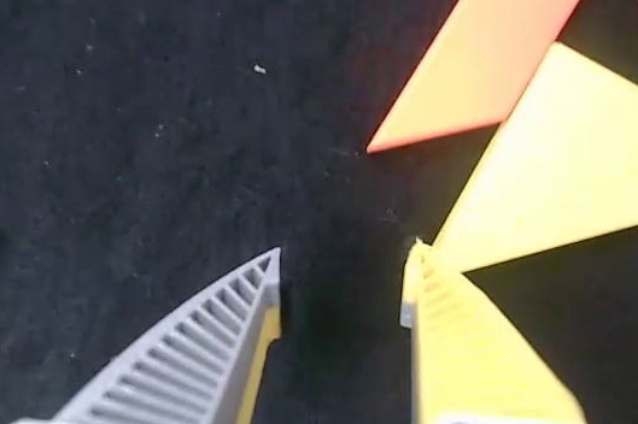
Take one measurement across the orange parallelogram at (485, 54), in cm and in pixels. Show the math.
Actual size ≈ 2.6 cm
Edge pixels: (441, 27), (529, 81)
Apparent size = √((529 - 441)² + (81 - 27)²) = 103 px
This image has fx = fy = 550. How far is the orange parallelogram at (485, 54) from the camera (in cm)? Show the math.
Depth = focal length × actual size / apparent size = 550 × 2.6 / 103 = 13.9 cm
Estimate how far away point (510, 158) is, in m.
0.14
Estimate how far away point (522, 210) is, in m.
0.14
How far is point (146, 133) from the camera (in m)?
0.14
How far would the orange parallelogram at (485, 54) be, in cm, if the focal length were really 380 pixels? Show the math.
Depth = focal length × actual size / apparent size = 380 × 2.6 / 103 = 9.6 cm
